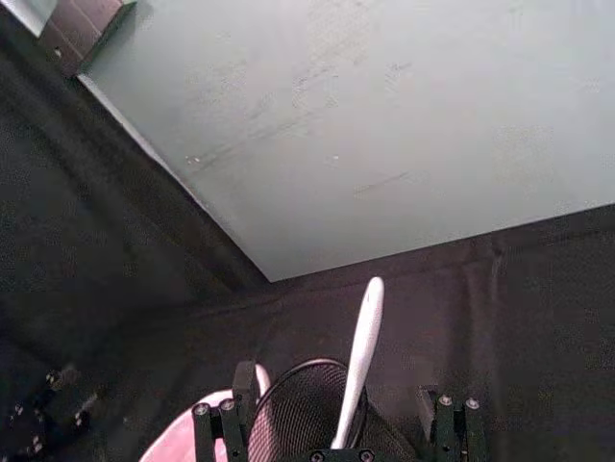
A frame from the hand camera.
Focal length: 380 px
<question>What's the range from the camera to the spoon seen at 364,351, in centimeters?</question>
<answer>The range from the camera to the spoon seen at 364,351 is 18.8 centimeters.</answer>
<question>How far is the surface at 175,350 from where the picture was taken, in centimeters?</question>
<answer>As far as I can tell, the surface at 175,350 is 62.5 centimeters from the camera.</answer>
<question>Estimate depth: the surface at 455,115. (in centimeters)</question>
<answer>Measured from the camera, the surface at 455,115 is 64.1 centimeters away.</answer>
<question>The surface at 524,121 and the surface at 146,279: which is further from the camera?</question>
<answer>Comparing the surface at 524,121 with the surface at 146,279, the object at greater depth is the surface at 146,279.</answer>
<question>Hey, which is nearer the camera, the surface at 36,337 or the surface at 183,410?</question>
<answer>Of the surface at 36,337 and the surface at 183,410, nearest the camera position is the surface at 183,410.</answer>
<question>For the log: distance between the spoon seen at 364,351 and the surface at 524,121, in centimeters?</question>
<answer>Between the spoon seen at 364,351 and the surface at 524,121, the distance is 58.4 centimeters.</answer>
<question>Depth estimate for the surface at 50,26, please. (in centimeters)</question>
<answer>From the viewpoint of this photo, the surface at 50,26 is 75.2 centimeters away.</answer>
